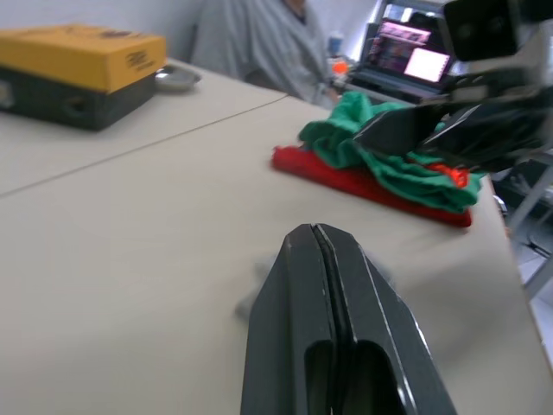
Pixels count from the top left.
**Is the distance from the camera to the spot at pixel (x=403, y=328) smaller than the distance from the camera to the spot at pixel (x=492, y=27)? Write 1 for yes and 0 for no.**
1

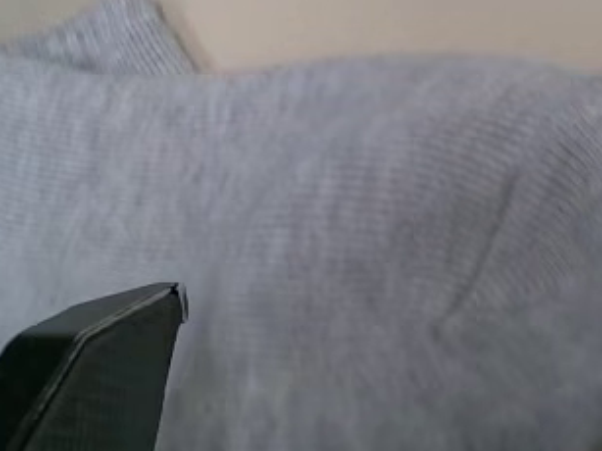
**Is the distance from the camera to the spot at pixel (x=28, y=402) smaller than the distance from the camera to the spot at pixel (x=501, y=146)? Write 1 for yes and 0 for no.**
1

